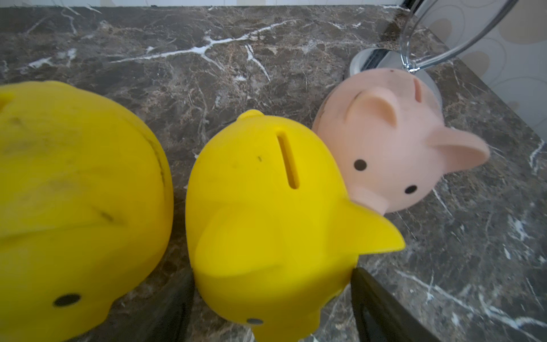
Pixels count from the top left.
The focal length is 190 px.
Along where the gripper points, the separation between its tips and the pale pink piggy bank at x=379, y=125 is 5.6 centimeters.
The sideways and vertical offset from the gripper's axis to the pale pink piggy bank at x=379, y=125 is 6.7 centimeters to the right and 5.8 centimeters up.
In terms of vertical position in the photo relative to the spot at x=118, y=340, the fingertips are further up.
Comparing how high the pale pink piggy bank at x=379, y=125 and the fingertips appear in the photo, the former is higher.
